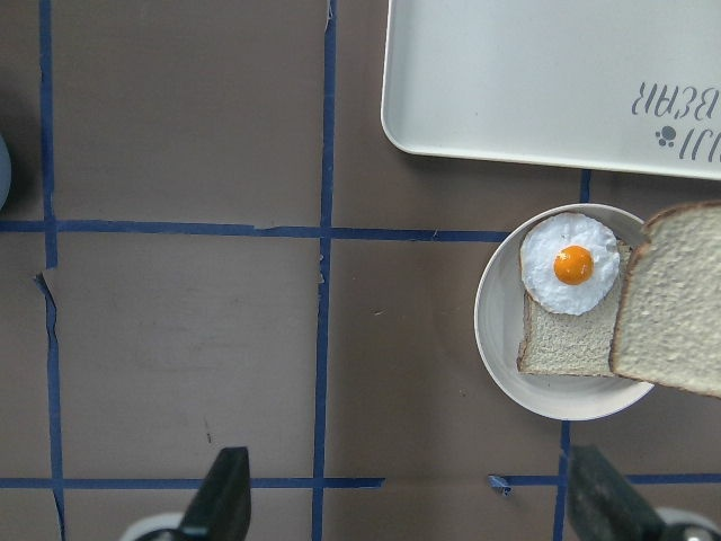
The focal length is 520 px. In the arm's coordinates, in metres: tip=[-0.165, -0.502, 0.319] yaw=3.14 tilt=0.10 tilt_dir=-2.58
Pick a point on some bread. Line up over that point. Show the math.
Bread: at (667, 333)
Going straight down, the gripper lands at: (351, 313)
Error right in the picture: about 0.198 m
Error up in the picture: about 0.002 m
Picture right, in the arm's axes = (cos(yaw), sin(yaw)) = (cos(3.14), sin(3.14)) = (-1.000, 0.002)
Picture up, in the arm's axes = (-sin(yaw), cos(yaw)) = (-0.002, -1.000)
Move = error right * picture right + error up * picture up = 0.198 * (-1.000, 0.002) + 0.002 * (-0.002, -1.000) = (-0.198, -0.002) m
New position = tip + move = (-0.165, -0.502) + (-0.198, -0.002) = (-0.363, -0.504) m
Distance to move = sqrt((-0.198)^2 + (-0.002)^2) = 0.198 m
Lined up to begin with (within 0.02 m)? 0.198 >= 0.02, so no
